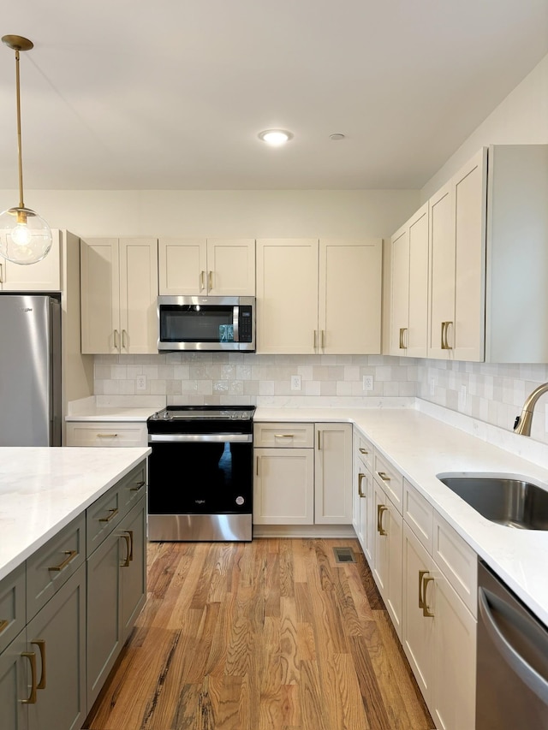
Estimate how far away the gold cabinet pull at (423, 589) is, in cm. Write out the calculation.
Edges: (424, 570), (422, 609)
True size ≈ 13.9 cm
Size in pixels = √((424 − 422)² + (609 − 570)²) = 39 px
Focal length ≈ 490 px
Distance = focal length × true size / size in pixels = 490 × 13.9 / 39 = 174.6 cm
